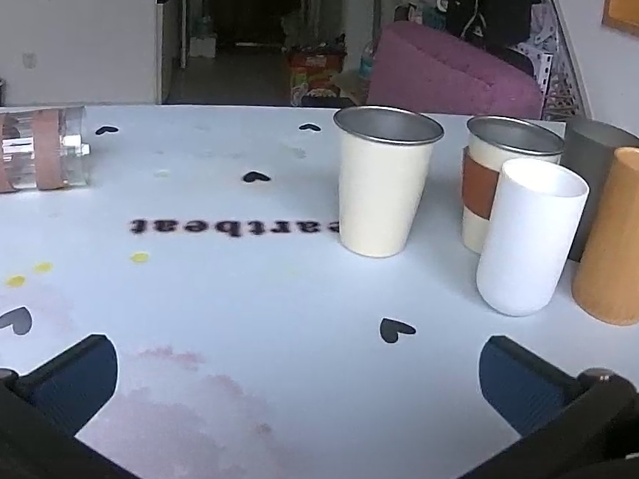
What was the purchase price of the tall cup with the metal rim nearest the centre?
The photo cannot show that.
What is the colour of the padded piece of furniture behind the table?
It is a purplish pink.
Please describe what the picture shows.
The picture shows several cups and a clear container lying on its side on a table printed with hearts and lettering, with two gripper fingers in the foreground and a room in the background.
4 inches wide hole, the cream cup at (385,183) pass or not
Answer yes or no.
yes
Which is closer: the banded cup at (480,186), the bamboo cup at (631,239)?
bamboo cup
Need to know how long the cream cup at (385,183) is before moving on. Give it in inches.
4.7
